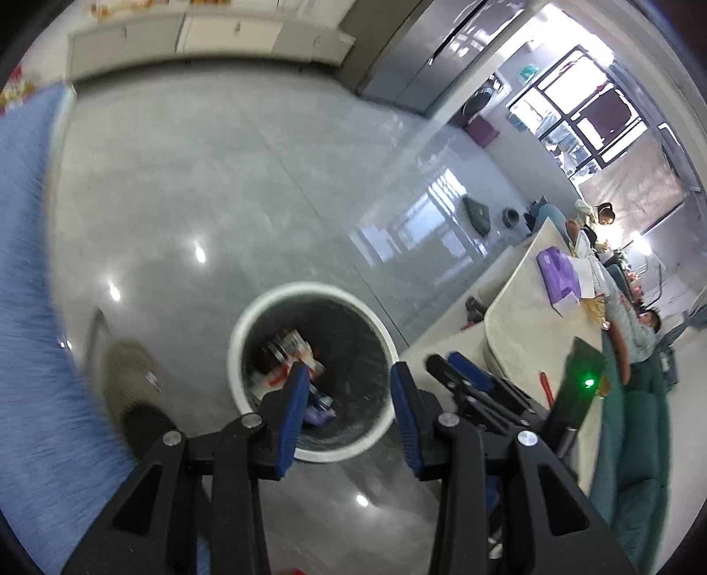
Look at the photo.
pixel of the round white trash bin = (248, 322)
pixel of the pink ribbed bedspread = Not in frame
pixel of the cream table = (530, 319)
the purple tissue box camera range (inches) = 19.0
